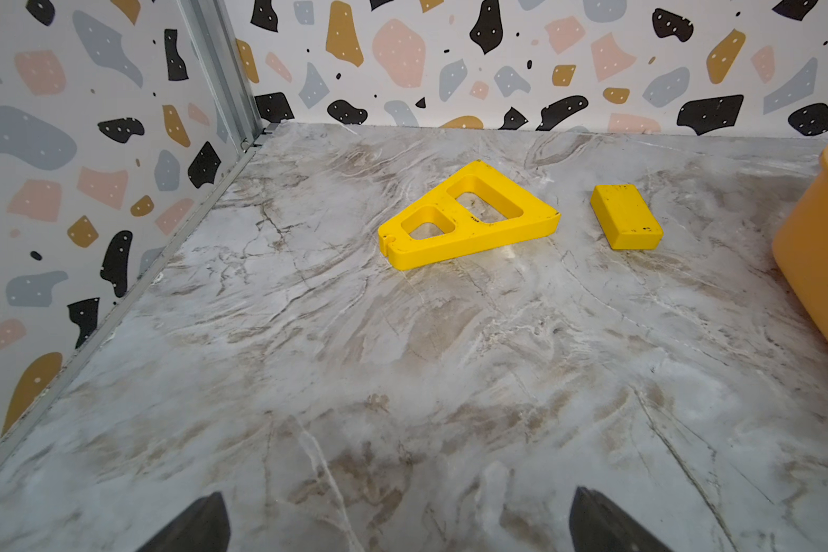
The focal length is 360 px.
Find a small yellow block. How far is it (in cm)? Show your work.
Position in the image: (632, 229)
Edge pixels: (602, 228), (647, 206)
Size in pixels = sqrt((647 - 602)**2 + (228 - 206)**2) = 50 px
Physical size ~ 3.5 cm
Distance from the camera = focal length * physical size / size in pixels = 360 * 3.5 / 50 = 25.2 cm
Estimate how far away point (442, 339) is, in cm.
21.9
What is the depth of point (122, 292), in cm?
32.1
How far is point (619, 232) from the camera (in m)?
0.251
